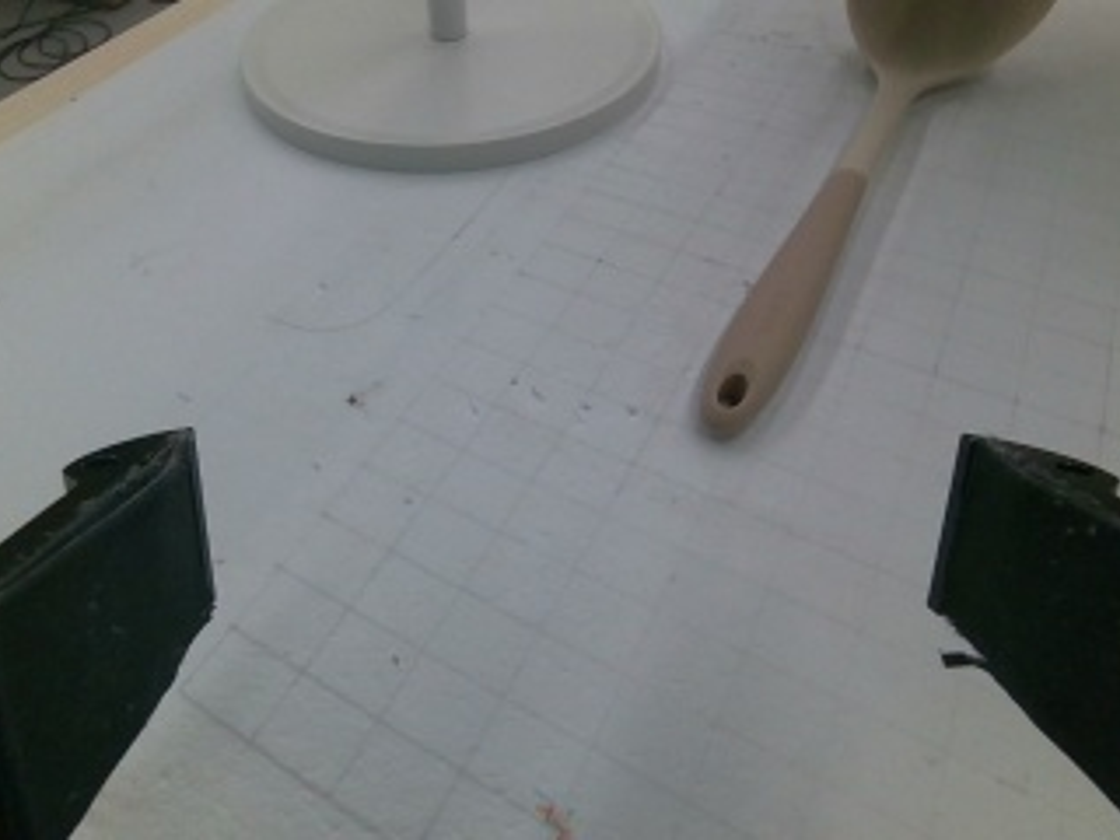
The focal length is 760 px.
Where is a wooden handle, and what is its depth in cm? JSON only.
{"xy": [754, 355], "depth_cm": 23.4}
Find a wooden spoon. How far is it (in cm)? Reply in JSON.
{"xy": [932, 43], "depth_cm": 34.1}
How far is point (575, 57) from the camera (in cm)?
36.6
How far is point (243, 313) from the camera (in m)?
0.276
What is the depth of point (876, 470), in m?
0.222
